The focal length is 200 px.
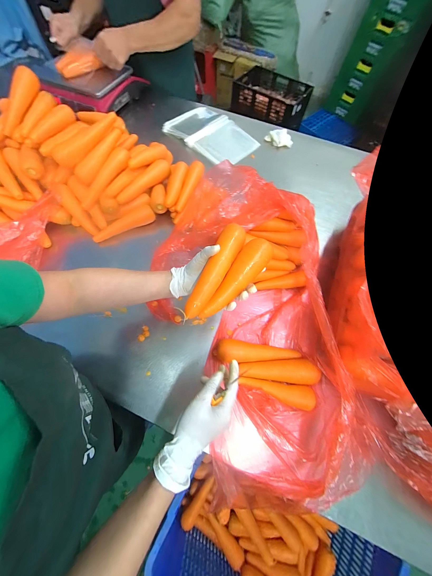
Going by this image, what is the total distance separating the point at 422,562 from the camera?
0.32 meters

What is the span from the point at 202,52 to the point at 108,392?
9.607 feet

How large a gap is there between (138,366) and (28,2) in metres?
1.65

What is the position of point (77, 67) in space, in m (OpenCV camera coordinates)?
(-0.492, -0.784, 0.704)

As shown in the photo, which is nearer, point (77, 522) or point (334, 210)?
point (77, 522)

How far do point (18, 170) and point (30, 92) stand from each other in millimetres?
208

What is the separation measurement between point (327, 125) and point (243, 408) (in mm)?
2699

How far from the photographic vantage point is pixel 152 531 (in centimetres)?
23.3

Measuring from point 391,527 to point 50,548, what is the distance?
0.52 meters

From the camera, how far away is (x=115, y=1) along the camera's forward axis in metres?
0.70

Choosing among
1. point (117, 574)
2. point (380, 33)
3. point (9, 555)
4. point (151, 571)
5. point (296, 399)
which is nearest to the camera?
point (9, 555)

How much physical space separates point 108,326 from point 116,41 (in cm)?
96.1

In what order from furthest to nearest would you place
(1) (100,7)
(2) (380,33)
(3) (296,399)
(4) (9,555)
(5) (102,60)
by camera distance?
(2) (380,33), (1) (100,7), (5) (102,60), (3) (296,399), (4) (9,555)

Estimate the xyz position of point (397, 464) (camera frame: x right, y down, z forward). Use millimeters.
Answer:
(295, 288, 321)

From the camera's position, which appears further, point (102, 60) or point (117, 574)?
point (102, 60)

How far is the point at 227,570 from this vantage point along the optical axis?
57.8 centimetres

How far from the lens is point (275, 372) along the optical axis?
420 mm

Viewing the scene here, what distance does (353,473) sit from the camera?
348 millimetres

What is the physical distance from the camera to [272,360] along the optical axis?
438mm

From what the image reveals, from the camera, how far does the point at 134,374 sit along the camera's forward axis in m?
0.44

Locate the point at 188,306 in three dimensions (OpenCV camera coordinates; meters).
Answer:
(-0.041, 0.028, 0.300)

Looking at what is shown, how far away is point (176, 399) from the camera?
16.59 inches

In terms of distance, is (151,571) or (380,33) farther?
(380,33)
